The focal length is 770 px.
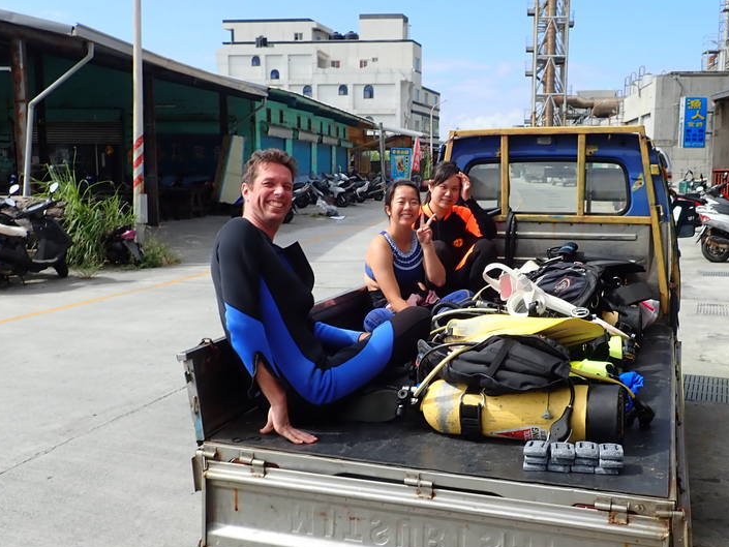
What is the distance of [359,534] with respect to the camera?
8.79 ft

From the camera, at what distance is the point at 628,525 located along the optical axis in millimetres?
2289

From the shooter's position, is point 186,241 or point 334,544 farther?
point 186,241

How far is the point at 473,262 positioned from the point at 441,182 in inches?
24.0

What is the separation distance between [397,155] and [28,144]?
113 ft

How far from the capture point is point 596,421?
283cm

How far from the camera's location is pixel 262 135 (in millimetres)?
27454

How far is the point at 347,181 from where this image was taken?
3058cm

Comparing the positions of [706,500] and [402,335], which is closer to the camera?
[402,335]

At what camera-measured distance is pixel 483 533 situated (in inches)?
98.2

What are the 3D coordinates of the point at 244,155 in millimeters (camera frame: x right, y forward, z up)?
(-3929, 25732, 3889)

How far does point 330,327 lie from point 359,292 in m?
0.82

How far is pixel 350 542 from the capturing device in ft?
8.83

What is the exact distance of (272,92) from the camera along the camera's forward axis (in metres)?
24.1

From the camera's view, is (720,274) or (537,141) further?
(720,274)

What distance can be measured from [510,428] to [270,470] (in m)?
0.92

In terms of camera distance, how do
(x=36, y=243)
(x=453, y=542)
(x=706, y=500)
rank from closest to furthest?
1. (x=453, y=542)
2. (x=706, y=500)
3. (x=36, y=243)

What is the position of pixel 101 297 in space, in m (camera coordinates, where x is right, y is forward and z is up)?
(-3.50, 10.57, -0.32)

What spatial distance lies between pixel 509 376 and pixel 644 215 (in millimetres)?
2966

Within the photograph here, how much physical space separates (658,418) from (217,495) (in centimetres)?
185

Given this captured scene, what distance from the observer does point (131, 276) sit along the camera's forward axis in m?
12.5

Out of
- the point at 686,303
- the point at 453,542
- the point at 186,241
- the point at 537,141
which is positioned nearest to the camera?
the point at 453,542

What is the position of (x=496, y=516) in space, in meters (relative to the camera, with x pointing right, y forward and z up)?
(0.43, 2.46, -0.79)
